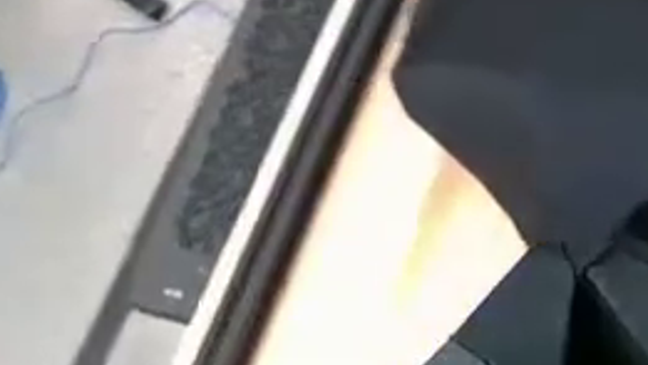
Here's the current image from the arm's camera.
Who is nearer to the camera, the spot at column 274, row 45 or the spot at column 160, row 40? That's the spot at column 274, row 45.
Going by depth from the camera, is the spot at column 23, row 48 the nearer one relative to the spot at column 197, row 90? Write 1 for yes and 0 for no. 0
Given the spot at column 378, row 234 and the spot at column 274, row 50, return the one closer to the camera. The spot at column 378, row 234 is the nearer one.
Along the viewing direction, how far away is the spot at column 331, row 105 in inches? The camera is 16.7 in from the spot at column 331, row 105.
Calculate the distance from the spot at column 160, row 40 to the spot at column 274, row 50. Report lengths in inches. About 40.4 in apart.
